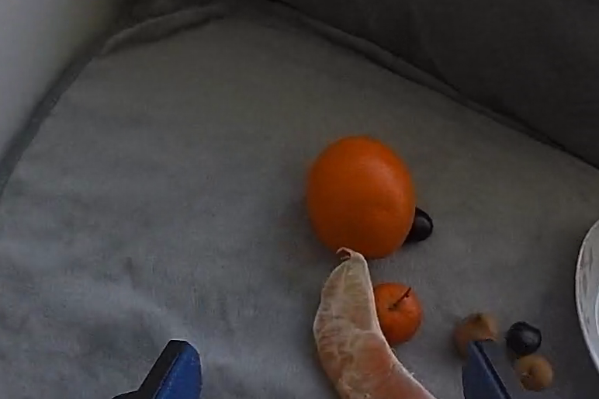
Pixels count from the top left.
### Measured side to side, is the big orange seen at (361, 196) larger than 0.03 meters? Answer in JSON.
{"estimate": true}

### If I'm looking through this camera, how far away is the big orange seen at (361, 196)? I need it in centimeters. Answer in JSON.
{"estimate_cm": 26.0}

